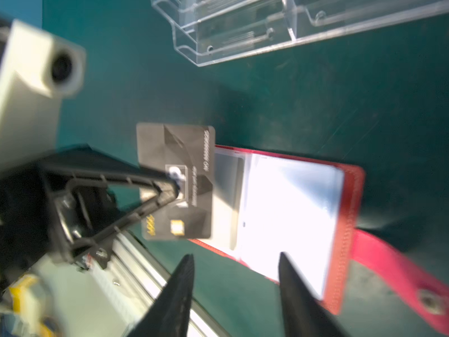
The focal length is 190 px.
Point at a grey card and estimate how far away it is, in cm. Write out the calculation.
Location: (175, 149)
Opposite edges: (174, 239), (176, 125)
Size in the image = √((176 - 174)² + (239 - 125)²) = 114 px
True size ≈ 7.9 cm
Depth = focal length · true size / size in the image = 190 · 7.9 / 114 = 13.2 cm
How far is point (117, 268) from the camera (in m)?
0.319
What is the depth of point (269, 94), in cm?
16.1
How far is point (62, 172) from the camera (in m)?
0.113
